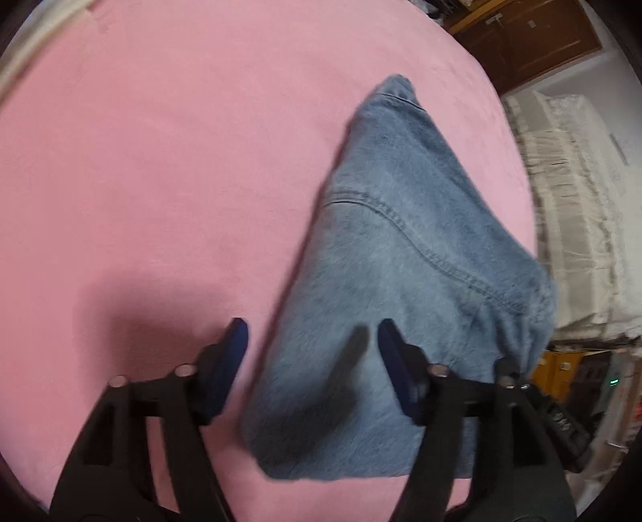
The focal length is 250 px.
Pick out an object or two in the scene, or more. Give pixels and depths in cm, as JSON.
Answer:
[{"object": "pink bedspread", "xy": [160, 160], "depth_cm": 13.8}]

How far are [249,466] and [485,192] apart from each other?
1.664 feet

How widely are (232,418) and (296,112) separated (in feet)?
0.826

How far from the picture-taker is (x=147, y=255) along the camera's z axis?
13.0 centimetres

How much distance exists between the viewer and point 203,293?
0.475 feet

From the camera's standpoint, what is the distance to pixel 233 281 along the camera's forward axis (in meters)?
0.155

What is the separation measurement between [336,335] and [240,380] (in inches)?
2.68

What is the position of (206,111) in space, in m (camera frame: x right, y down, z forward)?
(-0.089, -0.117, 0.158)

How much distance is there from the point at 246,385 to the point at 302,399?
1.61 inches

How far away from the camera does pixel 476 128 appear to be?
0.430m

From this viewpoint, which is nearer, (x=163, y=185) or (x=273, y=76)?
(x=163, y=185)

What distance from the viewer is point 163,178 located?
0.139 meters

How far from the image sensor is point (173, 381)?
0.063 m

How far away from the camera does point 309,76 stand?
215mm

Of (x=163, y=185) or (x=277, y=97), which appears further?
(x=277, y=97)

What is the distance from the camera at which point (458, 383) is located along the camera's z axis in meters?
0.064

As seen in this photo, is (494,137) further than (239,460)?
Yes

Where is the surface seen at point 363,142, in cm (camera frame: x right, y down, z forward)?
(3.9, -9.9, 19.4)
